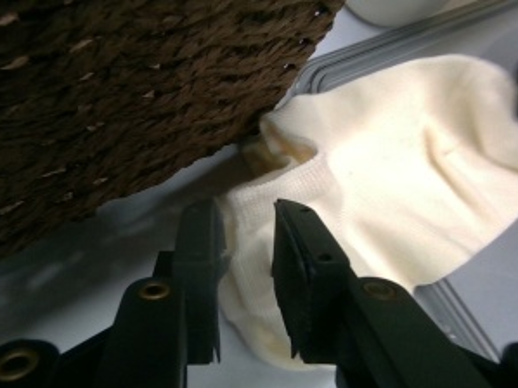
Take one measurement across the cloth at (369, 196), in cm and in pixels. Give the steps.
Actual span ≈ 8.2 cm
Endpoints: (306, 95), (424, 283)
Span in the image = √((424 - 306)² + (283 - 95)²) = 222 px
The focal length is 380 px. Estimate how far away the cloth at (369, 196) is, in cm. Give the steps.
Depth = focal length × actual span / span in the image = 380 × 8.2 / 222 = 14.0 cm
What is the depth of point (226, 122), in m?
0.129
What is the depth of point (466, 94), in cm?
15.8
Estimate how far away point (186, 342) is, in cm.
6.6
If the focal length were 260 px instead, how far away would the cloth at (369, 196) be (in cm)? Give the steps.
Depth = focal length × actual span / span in the image = 260 × 8.2 / 222 = 9.6 cm
